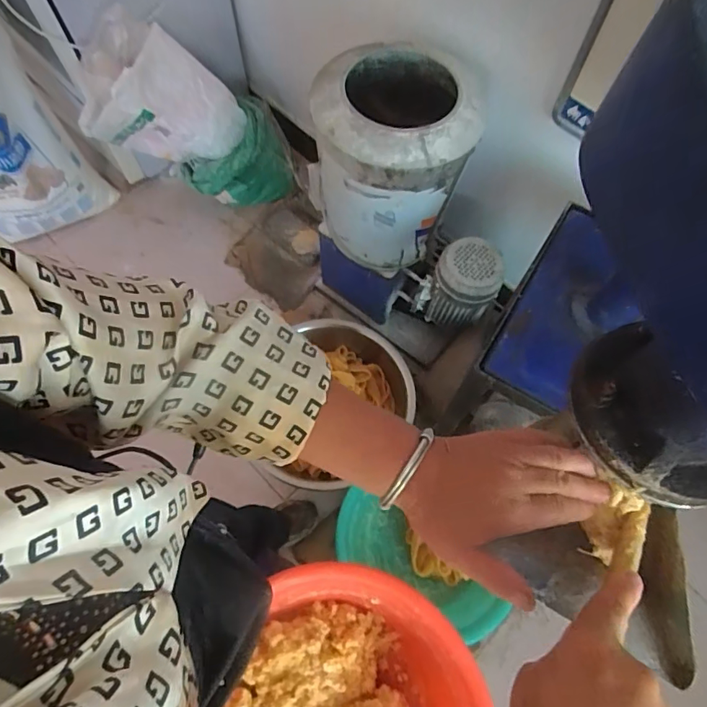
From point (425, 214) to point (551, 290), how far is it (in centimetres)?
37.7

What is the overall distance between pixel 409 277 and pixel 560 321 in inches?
21.46

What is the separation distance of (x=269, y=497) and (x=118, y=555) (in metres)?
1.147

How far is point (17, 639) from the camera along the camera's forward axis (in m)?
0.175

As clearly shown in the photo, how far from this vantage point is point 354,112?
899 mm

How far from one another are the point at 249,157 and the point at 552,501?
1654mm

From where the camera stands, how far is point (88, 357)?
0.263 meters

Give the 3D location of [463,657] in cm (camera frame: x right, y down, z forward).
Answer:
(15.1, 41.5, 65.7)

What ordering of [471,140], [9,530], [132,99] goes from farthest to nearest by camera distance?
[132,99] → [471,140] → [9,530]

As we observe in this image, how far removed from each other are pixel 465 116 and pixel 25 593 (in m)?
0.980

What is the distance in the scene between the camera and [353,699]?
2.382ft

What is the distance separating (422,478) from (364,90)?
3.613 ft

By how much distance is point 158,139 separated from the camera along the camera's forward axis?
5.150ft

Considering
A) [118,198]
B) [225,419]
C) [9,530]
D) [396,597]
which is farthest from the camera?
[118,198]

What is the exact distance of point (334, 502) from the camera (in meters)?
1.349

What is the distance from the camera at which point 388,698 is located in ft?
2.382

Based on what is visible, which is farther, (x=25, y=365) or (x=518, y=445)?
(x=518, y=445)

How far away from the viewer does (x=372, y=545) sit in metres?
1.272

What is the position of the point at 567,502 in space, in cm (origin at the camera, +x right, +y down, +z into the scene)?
(15.7, 10.8, 34.6)

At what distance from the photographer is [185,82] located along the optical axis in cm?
154.4

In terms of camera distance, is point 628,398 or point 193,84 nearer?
point 628,398

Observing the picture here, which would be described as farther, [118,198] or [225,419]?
[118,198]

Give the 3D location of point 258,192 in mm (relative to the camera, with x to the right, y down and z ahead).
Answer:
(-363, -619, 1792)
